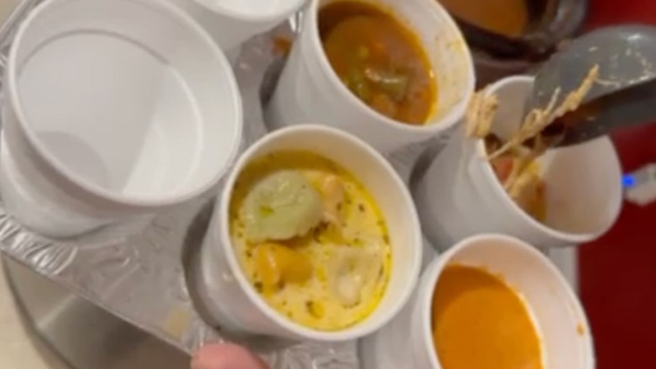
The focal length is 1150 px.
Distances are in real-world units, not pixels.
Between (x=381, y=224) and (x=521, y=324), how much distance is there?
10 centimetres

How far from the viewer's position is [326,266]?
61 cm

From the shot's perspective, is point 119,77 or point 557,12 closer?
point 119,77

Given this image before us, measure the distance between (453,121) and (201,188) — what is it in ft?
0.57

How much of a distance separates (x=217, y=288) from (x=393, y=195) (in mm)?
108

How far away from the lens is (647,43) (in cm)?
55

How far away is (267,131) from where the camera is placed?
0.67 metres

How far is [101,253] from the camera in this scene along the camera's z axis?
0.59 metres

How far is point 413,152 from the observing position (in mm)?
682

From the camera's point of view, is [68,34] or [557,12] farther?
[557,12]

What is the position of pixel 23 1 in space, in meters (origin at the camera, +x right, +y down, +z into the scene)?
(-0.16, -0.10, 0.61)

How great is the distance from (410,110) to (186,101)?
0.48 ft

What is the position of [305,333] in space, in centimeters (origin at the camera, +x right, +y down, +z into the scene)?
(-1, 7, 56)

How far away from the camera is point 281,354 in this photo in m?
0.62

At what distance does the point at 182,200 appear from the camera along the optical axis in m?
0.54

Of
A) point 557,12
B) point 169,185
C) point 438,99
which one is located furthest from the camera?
point 557,12

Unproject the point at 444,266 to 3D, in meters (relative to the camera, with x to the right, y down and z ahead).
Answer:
(0.06, 0.04, 0.63)

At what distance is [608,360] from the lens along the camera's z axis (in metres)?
0.90

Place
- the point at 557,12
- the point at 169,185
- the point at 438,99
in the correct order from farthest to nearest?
the point at 557,12 → the point at 438,99 → the point at 169,185

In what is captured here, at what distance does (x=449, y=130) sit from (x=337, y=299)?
0.13 m

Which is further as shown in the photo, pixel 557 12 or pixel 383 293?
pixel 557 12

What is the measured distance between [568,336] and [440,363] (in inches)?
3.6

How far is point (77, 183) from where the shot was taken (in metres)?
0.50
